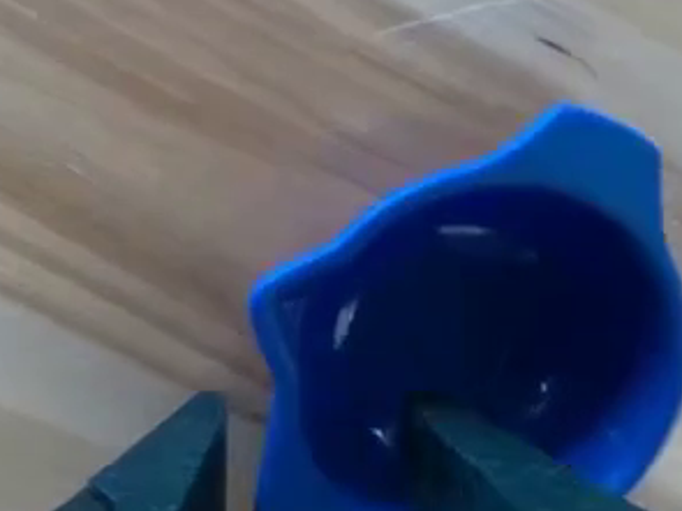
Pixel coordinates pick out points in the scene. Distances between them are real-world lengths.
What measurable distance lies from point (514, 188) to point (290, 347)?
0.03 meters

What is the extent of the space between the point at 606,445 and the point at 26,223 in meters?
0.09

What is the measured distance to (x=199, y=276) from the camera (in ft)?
0.36

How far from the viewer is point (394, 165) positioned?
0.375ft

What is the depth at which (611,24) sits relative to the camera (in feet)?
0.39

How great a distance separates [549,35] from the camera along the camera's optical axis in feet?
0.38

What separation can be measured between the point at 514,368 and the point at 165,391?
53 mm

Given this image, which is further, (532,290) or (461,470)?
(532,290)

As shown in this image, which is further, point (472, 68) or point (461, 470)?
point (472, 68)

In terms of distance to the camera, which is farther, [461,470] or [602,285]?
[602,285]

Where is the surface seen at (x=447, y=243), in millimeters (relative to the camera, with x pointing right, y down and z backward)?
(15, -2, -110)

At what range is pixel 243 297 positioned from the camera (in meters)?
0.11

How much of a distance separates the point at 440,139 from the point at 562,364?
0.04 m

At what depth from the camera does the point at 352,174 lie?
0.371 feet

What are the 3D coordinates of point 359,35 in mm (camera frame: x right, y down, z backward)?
(2, -31, -110)

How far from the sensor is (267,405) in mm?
116

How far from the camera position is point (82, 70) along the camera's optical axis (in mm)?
101

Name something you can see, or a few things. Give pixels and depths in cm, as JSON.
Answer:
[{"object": "purple cup", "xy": [493, 347], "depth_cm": 11.5}]
